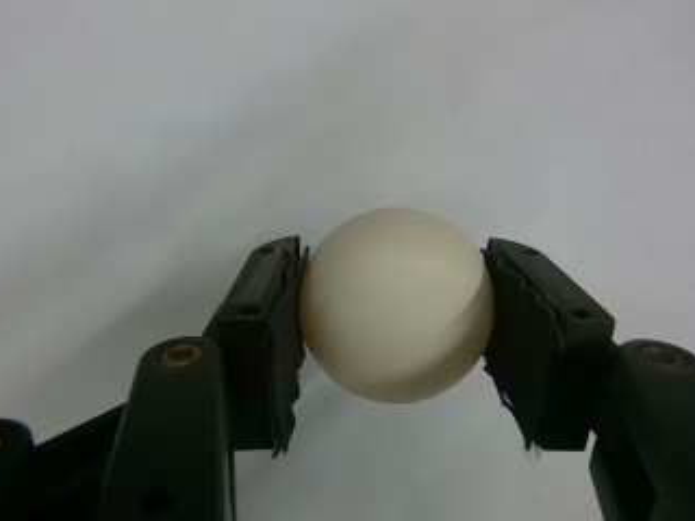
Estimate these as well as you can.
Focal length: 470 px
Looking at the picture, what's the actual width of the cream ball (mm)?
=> Around 37 mm, I'd say.
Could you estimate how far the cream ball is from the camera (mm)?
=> Approximately 83 mm.
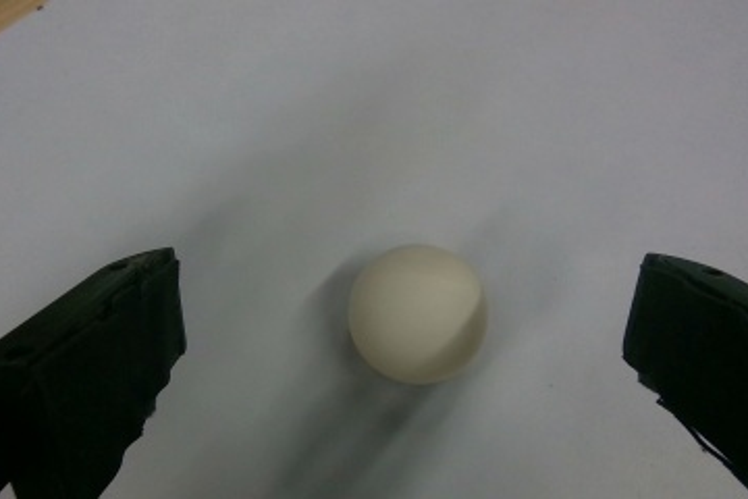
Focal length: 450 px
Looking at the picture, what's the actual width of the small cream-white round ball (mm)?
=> Around 38 mm, I'd say.
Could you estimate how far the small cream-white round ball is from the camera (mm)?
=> Approximately 116 mm.
